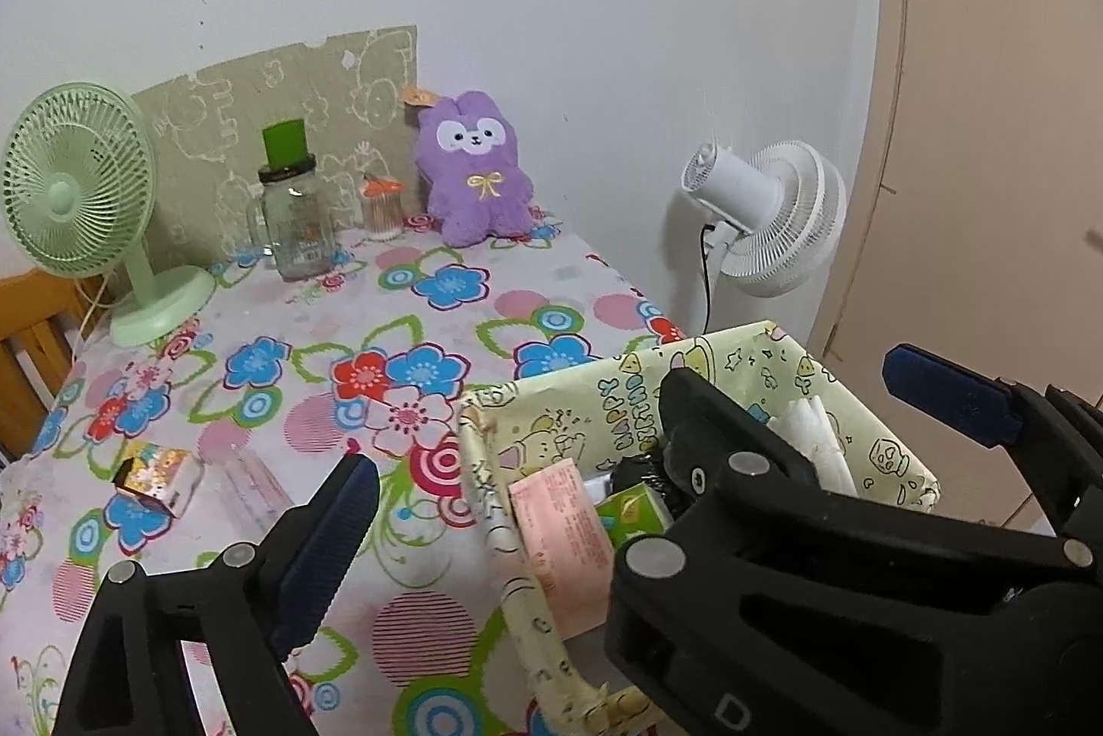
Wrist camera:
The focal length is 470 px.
Give me the range from the camera to the pale yellow fabric bin. [centimeters] Roughly is fine.
Answer:
24 centimetres.
From where this photo was taken, how far away is the purple plush bunny? [centimeters] Roughly is fine.
Answer:
55 centimetres.
I'd like to know the distance between the pale yellow fabric bin at (592, 415) and the purple plush bunny at (466, 144). [centimeters] Roughly is fine.
Answer:
43 centimetres.
I'd like to know the width of the purple plush bunny. [centimeters] Roughly is fine.
Answer:
12 centimetres.
